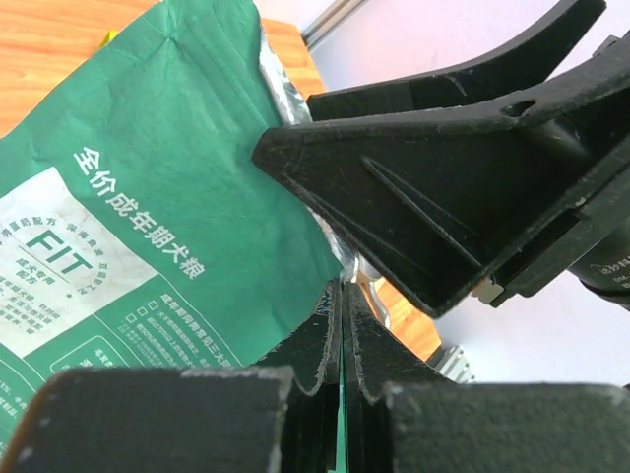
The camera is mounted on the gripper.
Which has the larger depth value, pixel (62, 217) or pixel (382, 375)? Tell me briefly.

Pixel (62, 217), by depth.

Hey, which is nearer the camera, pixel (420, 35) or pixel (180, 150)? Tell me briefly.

pixel (180, 150)

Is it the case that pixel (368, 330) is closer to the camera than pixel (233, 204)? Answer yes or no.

yes

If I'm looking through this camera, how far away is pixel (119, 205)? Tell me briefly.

Close to 15.0 cm.

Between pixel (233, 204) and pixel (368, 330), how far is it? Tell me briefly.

7.7 cm

